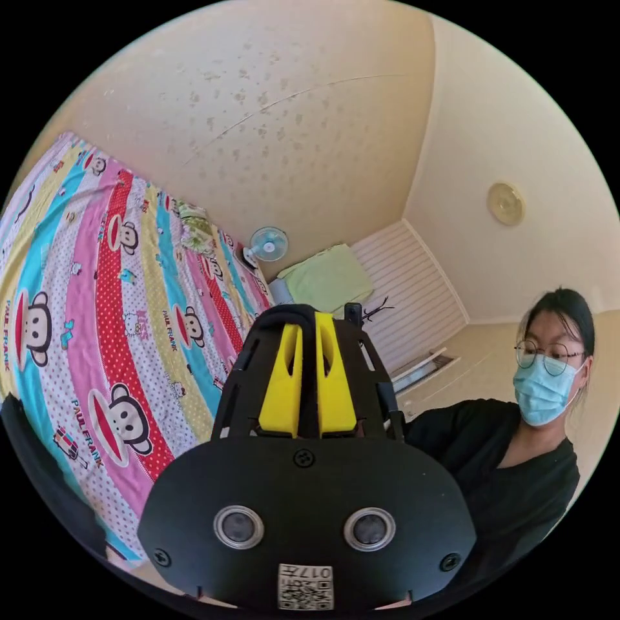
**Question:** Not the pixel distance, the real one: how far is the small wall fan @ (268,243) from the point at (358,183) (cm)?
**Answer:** It's about 111.7 centimeters.

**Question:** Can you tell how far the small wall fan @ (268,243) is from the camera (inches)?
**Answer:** The depth is 56.3 inches.

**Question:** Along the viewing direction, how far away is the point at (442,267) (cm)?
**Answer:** 238.1 centimeters or so.

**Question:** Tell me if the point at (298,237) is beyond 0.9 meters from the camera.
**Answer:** Yes

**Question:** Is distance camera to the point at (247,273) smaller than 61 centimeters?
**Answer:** No

